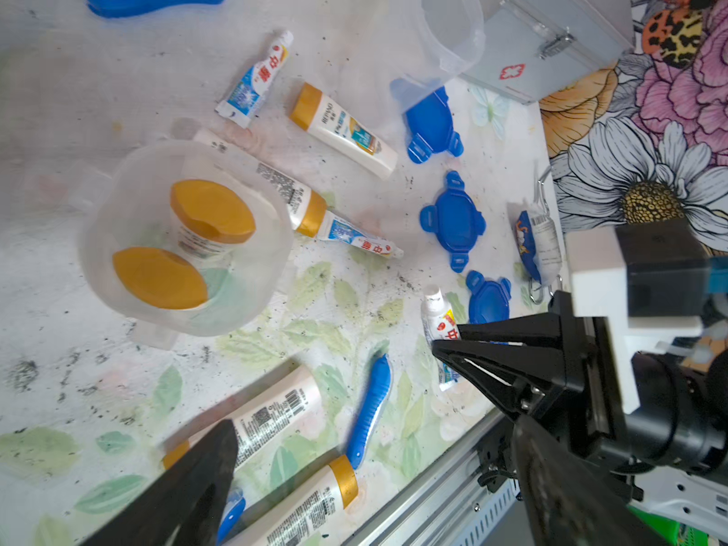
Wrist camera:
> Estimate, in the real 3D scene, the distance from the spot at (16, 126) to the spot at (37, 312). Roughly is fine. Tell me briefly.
They're about 0.11 m apart.
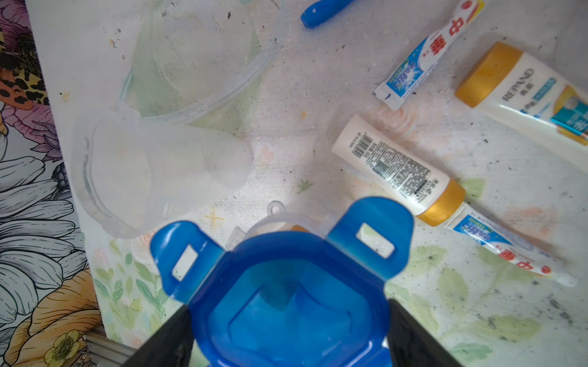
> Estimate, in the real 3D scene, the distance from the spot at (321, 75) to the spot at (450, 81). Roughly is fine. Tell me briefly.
They're about 0.12 m apart.
